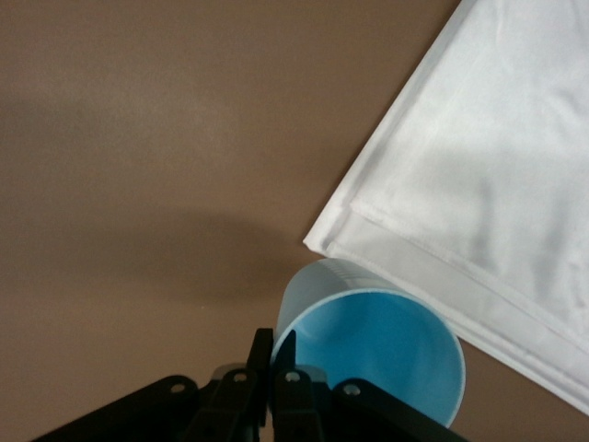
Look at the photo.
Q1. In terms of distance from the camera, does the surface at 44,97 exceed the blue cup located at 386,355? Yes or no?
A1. yes

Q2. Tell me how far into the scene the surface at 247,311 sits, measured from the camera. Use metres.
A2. roughly 0.289 metres

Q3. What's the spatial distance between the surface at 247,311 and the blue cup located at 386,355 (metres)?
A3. roughly 0.135 metres

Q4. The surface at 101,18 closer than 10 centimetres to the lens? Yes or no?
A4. no

